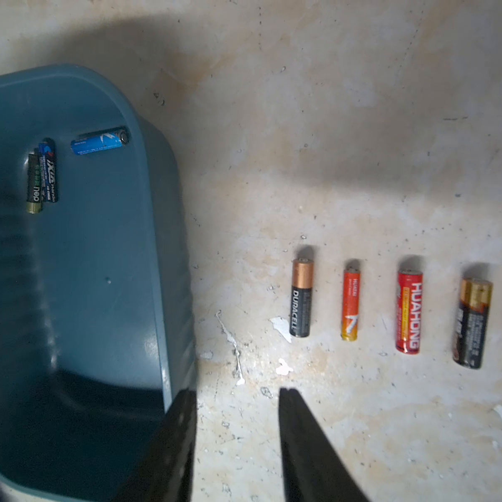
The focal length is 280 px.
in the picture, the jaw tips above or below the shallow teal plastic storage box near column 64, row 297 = below
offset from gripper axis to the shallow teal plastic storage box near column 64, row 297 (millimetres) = left 142, then down 55
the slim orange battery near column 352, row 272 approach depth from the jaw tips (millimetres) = 91
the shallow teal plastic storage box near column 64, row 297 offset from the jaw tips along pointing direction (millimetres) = 133
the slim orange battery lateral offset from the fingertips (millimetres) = right 75
